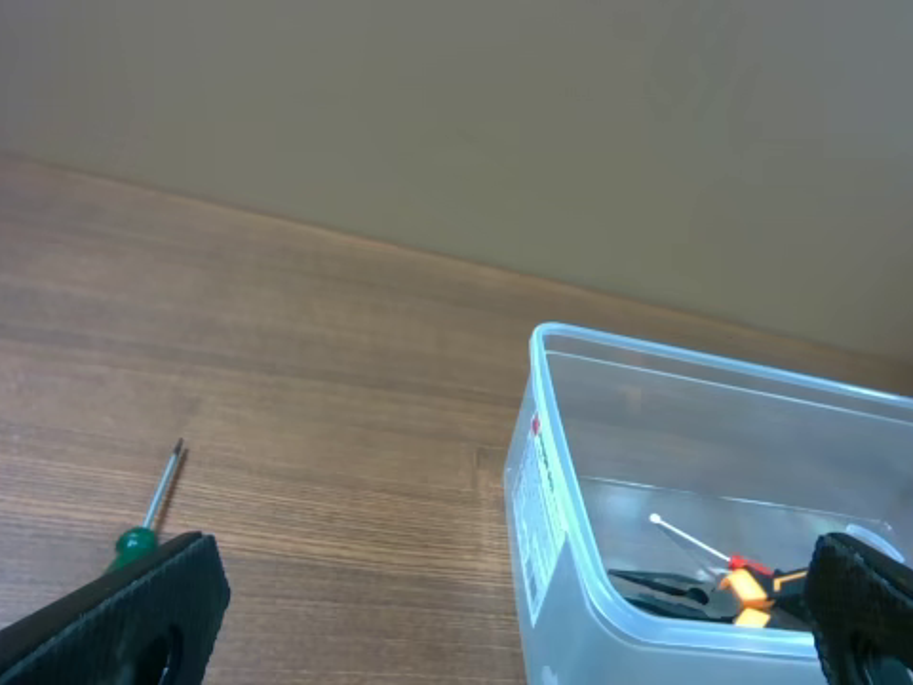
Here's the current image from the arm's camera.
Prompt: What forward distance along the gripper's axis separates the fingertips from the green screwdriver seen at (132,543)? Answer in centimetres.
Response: It's 12.0 centimetres.

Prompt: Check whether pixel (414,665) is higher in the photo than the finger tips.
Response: No.

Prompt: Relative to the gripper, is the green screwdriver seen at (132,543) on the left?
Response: Yes.

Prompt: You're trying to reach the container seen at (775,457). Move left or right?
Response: It's right for the container seen at (775,457).

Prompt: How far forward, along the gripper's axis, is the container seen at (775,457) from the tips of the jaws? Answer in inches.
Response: The container seen at (775,457): 10.0 inches.

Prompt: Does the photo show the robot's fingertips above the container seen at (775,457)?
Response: No.

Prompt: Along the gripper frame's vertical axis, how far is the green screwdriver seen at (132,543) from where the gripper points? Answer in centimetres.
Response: It's 11.3 centimetres down in the gripper's frame.

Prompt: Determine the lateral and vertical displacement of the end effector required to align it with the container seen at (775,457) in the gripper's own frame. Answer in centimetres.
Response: You'd move 16.4 centimetres right and 16.8 centimetres down.

